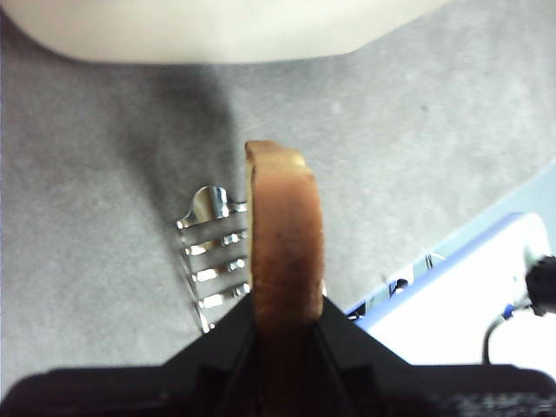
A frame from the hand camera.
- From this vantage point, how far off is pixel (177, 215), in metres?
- The depth is 0.260 m.
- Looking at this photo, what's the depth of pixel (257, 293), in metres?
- The depth is 0.091 m.
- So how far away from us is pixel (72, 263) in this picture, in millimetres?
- Estimated at 231 mm.
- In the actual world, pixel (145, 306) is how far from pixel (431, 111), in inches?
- Best guess: 11.9 in.
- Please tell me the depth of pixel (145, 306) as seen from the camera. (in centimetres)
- That's 25.2 cm.
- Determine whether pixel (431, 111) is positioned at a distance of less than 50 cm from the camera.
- Yes.
